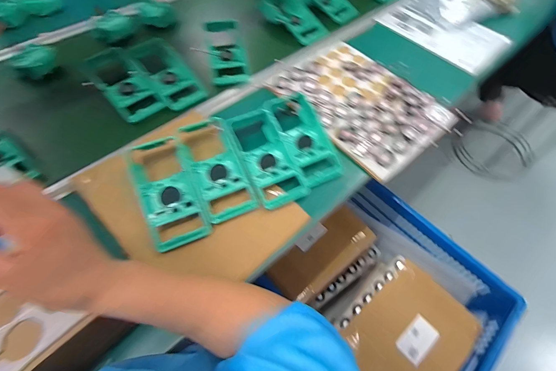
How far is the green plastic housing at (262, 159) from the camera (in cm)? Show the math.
Edges: (244, 113), (289, 203)
Actual size ≈ 17.2 cm
Size in pixels = √((289 - 244)² + (203 - 113)²) = 101 px
Focal length ≈ 290 px
Depth = focal length × actual size / size in pixels = 290 × 17.2 / 101 = 49.4 cm
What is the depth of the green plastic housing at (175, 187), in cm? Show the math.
Edges: (148, 141), (185, 245)
Actual size ≈ 17.2 cm
Size in pixels = √((185 - 148)² + (245 - 141)²) = 110 px
Depth = focal length × actual size / size in pixels = 290 × 17.2 / 110 = 45.3 cm
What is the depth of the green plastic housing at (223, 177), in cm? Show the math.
Edges: (199, 122), (237, 217)
Actual size ≈ 16.8 cm
Size in pixels = √((237 - 199)² + (217 - 122)²) = 102 px
Depth = focal length × actual size / size in pixels = 290 × 16.8 / 102 = 47.8 cm
